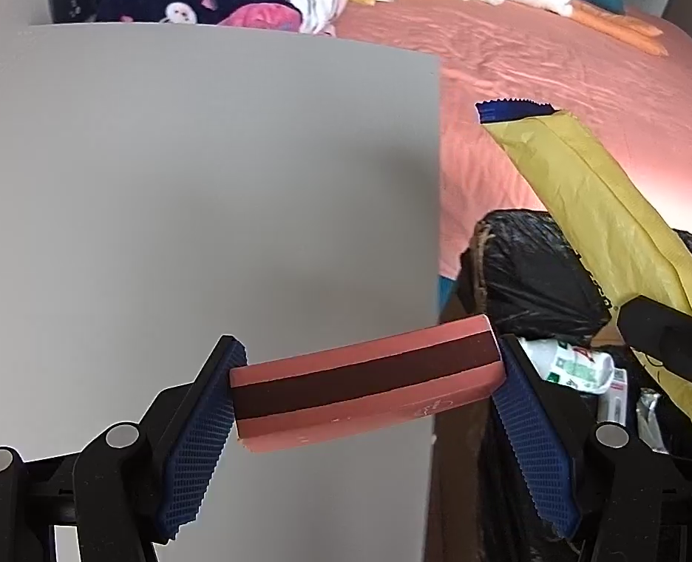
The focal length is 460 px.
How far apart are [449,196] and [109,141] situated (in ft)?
2.28

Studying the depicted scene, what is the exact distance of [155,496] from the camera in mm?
67

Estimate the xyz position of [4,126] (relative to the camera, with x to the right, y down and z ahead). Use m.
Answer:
(-0.287, -0.119, 0.284)

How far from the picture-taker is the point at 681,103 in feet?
3.38

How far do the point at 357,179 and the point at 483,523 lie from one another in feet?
0.86

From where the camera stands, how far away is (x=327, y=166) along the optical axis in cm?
28.6

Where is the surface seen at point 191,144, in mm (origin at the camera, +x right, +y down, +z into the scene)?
(-105, -90, 286)

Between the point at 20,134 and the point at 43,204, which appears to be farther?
the point at 20,134

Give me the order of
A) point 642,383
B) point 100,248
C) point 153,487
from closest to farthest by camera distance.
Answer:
point 153,487, point 100,248, point 642,383

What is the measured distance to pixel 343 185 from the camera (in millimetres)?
278

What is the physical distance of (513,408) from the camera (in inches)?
3.86

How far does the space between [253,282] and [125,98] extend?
0.21m

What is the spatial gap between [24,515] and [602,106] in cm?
121.3

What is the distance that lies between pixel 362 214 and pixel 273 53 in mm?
202

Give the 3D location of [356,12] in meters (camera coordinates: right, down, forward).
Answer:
(0.021, -0.687, 1.029)

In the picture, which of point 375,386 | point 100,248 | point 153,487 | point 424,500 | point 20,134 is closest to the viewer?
point 153,487

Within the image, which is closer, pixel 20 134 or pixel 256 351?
pixel 256 351

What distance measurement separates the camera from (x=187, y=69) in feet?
1.11

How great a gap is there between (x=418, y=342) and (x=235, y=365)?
4.5cm

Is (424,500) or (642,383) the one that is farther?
(642,383)

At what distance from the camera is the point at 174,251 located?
237 millimetres

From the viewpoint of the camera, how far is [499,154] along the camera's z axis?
806 mm

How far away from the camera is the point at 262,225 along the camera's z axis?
0.832 feet
